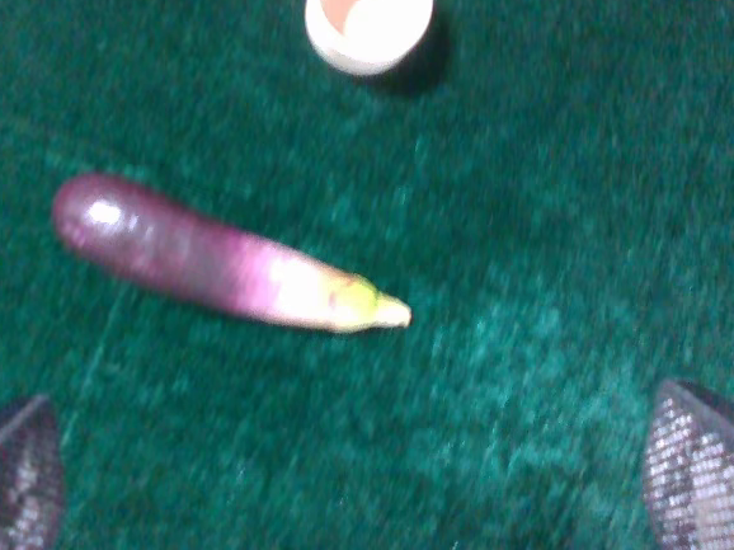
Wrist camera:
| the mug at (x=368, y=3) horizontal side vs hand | Right. |
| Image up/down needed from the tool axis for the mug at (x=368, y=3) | Up. |
